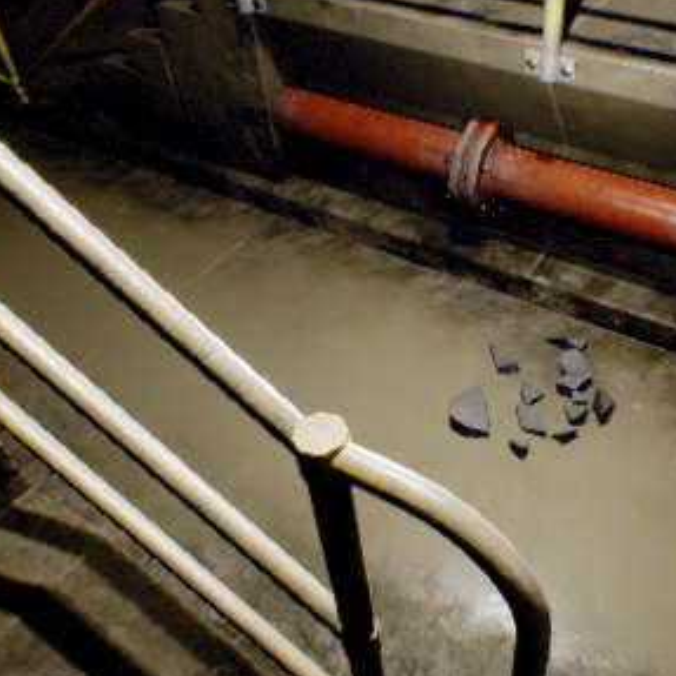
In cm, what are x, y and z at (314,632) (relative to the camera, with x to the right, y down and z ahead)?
(-5, 79, 205)

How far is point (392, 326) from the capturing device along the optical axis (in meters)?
2.91

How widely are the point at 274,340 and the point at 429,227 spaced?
81 centimetres

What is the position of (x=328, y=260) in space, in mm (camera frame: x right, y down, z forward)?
(-20, -330, 3268)

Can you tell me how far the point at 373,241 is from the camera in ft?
10.7

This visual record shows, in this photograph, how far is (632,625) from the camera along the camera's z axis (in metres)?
1.92

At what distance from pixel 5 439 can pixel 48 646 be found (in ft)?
3.97

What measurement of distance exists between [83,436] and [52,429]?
12cm

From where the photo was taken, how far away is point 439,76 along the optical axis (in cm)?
273

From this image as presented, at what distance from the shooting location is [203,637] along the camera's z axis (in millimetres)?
1757

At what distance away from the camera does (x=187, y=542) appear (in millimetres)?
2314

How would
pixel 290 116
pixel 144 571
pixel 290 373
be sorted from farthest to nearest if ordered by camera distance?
pixel 290 116
pixel 290 373
pixel 144 571

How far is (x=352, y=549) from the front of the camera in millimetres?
1082

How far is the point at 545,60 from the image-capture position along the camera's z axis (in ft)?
7.56

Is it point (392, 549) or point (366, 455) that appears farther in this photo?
point (392, 549)

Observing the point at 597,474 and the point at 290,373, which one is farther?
the point at 290,373

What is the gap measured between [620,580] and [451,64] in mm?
1786

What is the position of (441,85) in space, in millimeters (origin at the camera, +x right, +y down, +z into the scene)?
(398, -938, 2793)

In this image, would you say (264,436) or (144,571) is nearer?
(144,571)

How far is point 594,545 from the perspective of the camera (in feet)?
6.91

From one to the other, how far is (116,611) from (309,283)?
5.55 feet

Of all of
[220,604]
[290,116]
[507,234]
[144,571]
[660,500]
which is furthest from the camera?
[290,116]

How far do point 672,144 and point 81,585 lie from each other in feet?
6.96
